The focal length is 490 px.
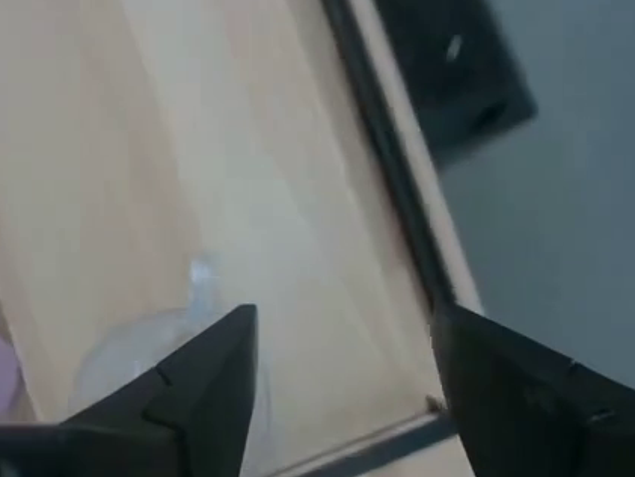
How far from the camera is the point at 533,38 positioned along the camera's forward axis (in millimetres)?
1199

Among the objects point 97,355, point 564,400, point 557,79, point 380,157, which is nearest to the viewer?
point 564,400

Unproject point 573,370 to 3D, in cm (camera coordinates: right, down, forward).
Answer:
(3.8, 2.0, 7.3)

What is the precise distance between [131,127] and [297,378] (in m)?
0.16

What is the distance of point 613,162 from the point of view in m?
1.30

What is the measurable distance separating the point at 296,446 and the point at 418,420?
0.07 meters

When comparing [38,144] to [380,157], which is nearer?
[38,144]

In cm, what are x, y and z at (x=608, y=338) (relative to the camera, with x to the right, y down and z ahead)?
(73.3, 25.3, 125.4)

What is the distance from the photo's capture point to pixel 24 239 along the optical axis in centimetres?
24.6

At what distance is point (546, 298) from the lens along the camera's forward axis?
1236 millimetres

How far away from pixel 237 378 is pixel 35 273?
8.25 inches

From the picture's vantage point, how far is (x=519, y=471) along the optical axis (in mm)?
74

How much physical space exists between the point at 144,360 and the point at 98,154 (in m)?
0.11

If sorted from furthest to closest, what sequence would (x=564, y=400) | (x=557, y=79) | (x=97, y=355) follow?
(x=557, y=79), (x=97, y=355), (x=564, y=400)

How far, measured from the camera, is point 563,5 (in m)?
1.22

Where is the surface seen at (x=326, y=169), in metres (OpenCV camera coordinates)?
(0.005, -0.038, 0.273)

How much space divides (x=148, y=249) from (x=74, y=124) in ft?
0.26

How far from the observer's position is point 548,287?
124.1cm

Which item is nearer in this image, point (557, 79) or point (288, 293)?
point (288, 293)

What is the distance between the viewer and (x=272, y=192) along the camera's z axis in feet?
0.88

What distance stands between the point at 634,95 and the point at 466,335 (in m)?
1.55

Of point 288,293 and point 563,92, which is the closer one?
point 288,293

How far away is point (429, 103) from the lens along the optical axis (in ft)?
2.44
